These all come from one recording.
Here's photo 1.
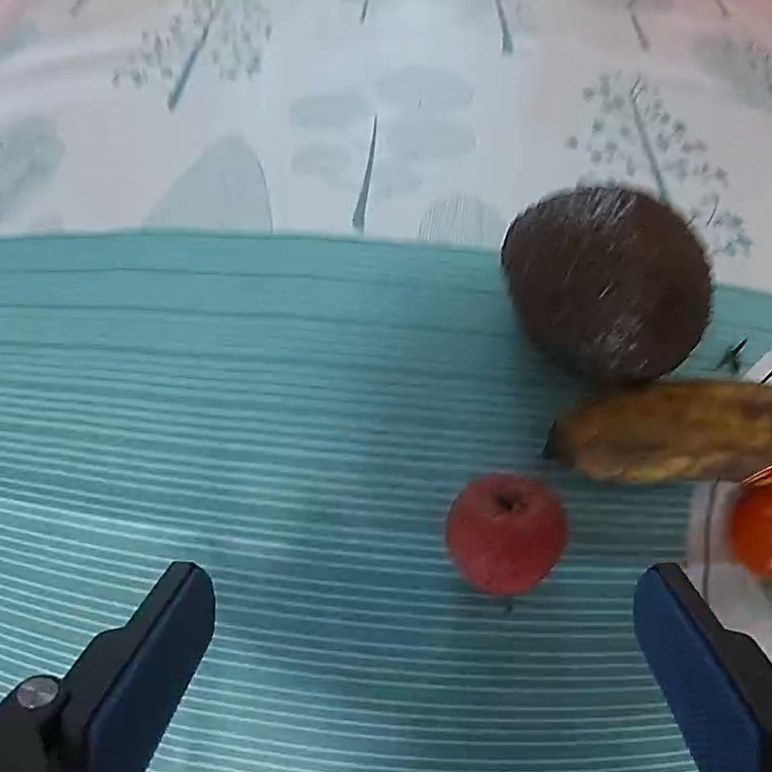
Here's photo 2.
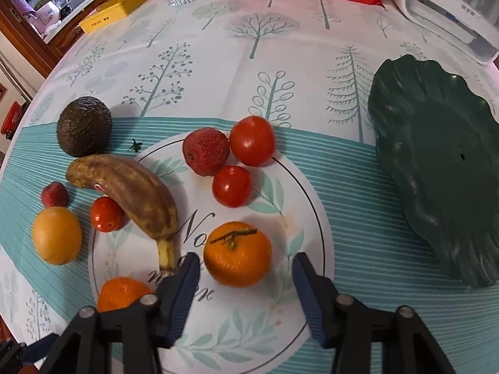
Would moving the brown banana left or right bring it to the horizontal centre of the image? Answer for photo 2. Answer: Right.
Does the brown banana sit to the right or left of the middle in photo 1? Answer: Right.
